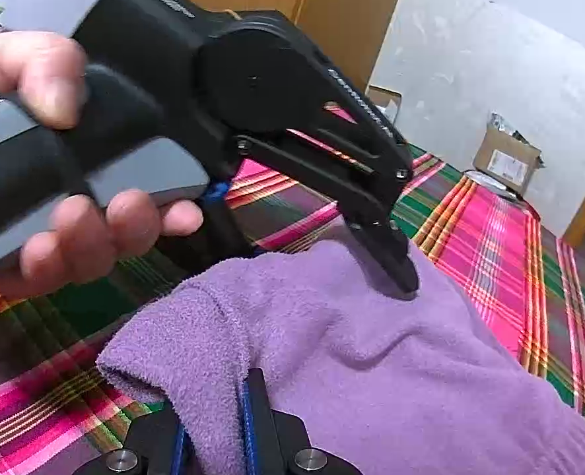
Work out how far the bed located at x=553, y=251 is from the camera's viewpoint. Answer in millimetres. Its depth is about 541 mm.
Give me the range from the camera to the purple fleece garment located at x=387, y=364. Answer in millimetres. Roughly 158 mm from the viewpoint.
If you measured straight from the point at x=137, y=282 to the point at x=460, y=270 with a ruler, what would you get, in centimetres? About 28.0 cm apart.
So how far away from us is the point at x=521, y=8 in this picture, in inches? Close to 44.0 in.
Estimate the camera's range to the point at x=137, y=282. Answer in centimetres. Roughly 20.7 cm from the viewpoint.
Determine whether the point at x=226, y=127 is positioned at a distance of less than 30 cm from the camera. yes
